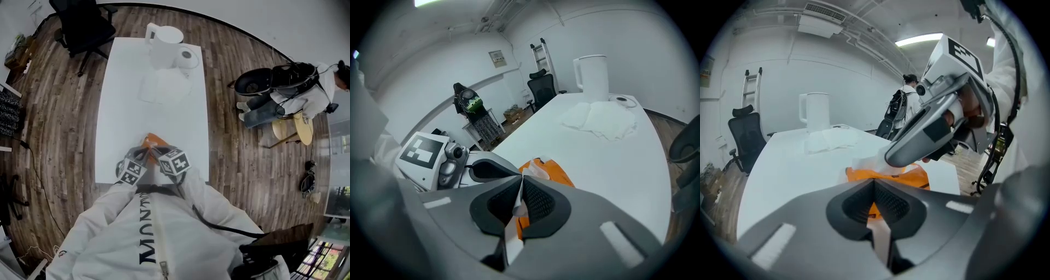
The z-distance from the camera to pixel [866, 103] is 2.65 meters.
The distance between the camera and pixel [857, 64] comes out to 1.92 meters.
The camera sees pixel [842, 171] at a depth of 0.20 meters.
Seen from the camera, pixel [816, 172] lies at a depth of 0.18 meters.
Along the camera's viewing axis, pixel [920, 67] is 2.93 meters out.
